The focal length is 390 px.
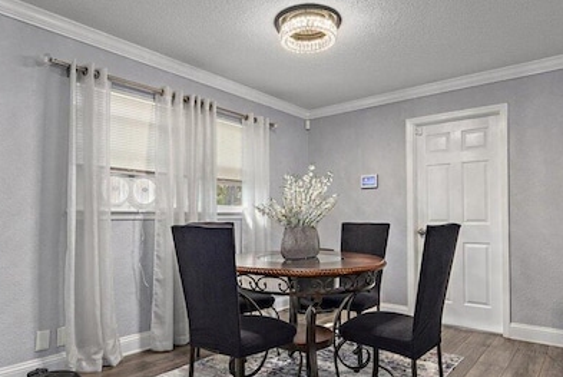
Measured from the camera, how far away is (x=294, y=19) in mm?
2632

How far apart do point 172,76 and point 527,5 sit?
8.89ft

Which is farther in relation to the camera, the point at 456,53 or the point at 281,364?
the point at 456,53

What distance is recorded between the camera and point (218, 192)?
3917mm

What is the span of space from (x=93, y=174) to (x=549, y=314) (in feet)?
12.7

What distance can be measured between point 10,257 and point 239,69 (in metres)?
2.37

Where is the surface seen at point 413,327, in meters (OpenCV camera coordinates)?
(0.66, 0.70, 1.89)

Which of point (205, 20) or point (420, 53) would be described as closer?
point (205, 20)

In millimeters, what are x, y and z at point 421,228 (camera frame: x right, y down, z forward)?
(1499, 440, 4120)

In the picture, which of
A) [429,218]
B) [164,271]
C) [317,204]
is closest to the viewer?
[317,204]

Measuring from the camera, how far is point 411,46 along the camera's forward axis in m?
3.24

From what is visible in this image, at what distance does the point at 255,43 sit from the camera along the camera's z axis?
320 cm

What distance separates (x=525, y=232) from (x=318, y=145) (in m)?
2.48

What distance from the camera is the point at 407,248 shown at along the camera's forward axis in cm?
413

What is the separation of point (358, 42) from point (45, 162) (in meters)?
2.45

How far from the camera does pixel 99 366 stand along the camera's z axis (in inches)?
105

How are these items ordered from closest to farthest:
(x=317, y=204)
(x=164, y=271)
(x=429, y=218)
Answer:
(x=317, y=204) < (x=164, y=271) < (x=429, y=218)

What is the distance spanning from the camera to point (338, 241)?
467 centimetres

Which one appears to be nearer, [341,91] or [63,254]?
[63,254]

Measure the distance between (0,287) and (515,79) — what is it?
14.3ft

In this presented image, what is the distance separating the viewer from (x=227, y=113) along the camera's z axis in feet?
13.1

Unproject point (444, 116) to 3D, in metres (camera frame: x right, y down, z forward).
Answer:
(1.64, -0.70, 4.00)

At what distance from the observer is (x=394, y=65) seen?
3608mm
